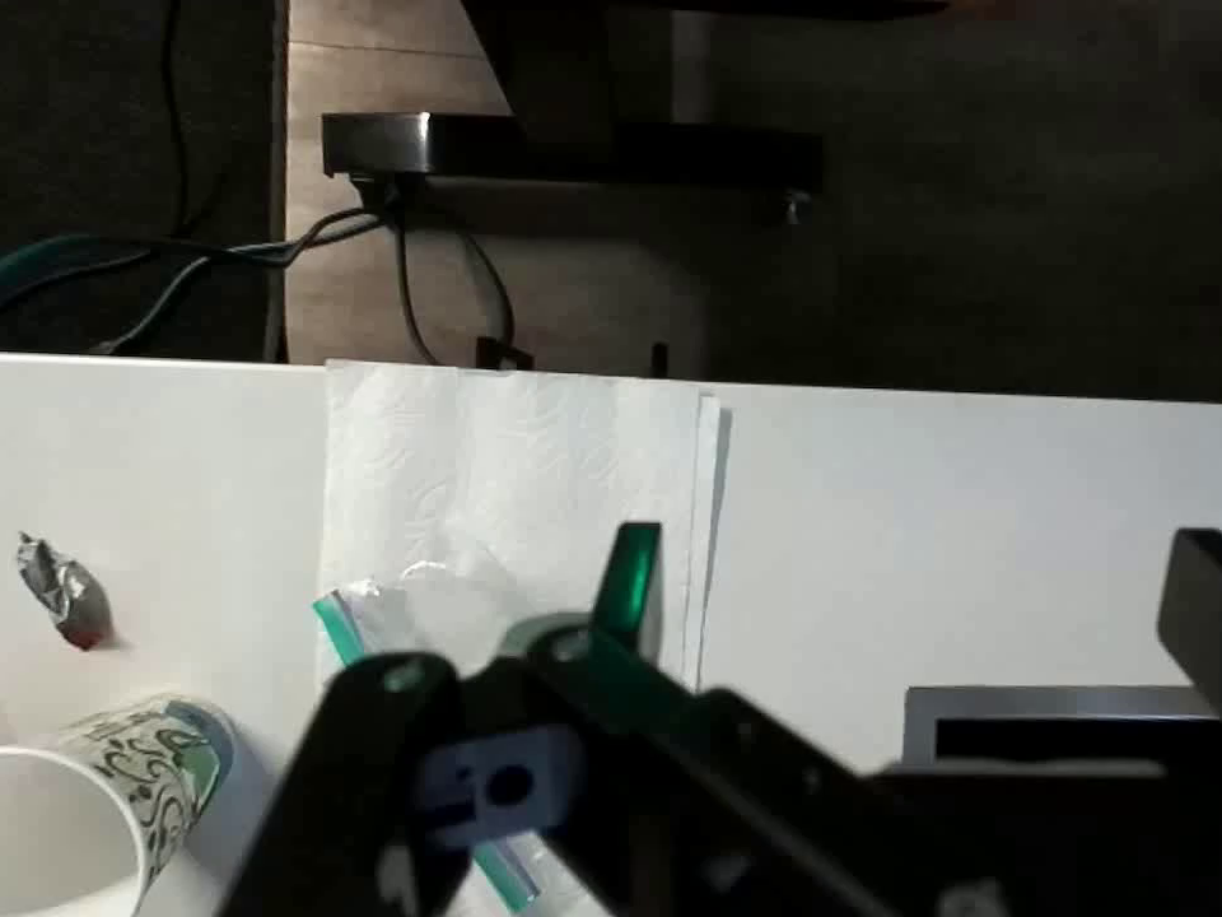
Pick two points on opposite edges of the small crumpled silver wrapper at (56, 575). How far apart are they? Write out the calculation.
Actual size ≈ 6.2 cm
Edge pixels: (27, 534), (105, 644)
Size in the image = √((105 - 27)² + (644 - 534)²) = 135 px
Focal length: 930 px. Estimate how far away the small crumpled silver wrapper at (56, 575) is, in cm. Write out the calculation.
Depth = focal length · actual size / size in the image = 930 · 6.2 / 135 = 42.7 cm
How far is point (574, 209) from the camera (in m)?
1.289
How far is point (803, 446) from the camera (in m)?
0.470
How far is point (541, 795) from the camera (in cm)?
11.5
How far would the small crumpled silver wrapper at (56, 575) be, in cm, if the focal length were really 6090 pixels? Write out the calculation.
Depth = focal length · actual size / size in the image = 6090 · 6.2 / 135 = 279.7 cm
